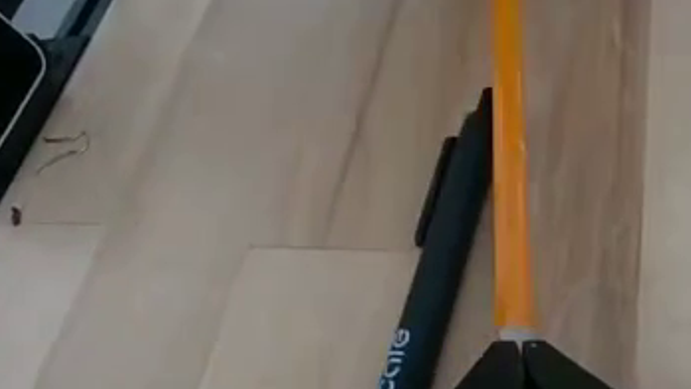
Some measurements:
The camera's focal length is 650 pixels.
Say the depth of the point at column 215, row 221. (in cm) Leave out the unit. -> 17.2
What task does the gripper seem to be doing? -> It seems to be picking up or moving a thin orange stick.
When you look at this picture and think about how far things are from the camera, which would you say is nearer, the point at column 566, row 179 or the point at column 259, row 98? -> point at column 566, row 179
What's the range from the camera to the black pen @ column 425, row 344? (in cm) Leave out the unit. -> 12.6
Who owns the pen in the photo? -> The photo can't tell us that.
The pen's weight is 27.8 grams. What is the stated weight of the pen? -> The pen's stated weight is 27.8 grams.
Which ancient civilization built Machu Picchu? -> The Inca
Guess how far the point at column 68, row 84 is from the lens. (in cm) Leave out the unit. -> 23.0
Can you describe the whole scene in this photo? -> A dark pen with pale lettering and a long, thin orange stick lie close together over a light wood-patterned surface. Black gripper tips are at the bottom edge, by the end of the orange stick. On the left are a thin bent wire-like piece, a tiny dark reddish bit and part of a black object.
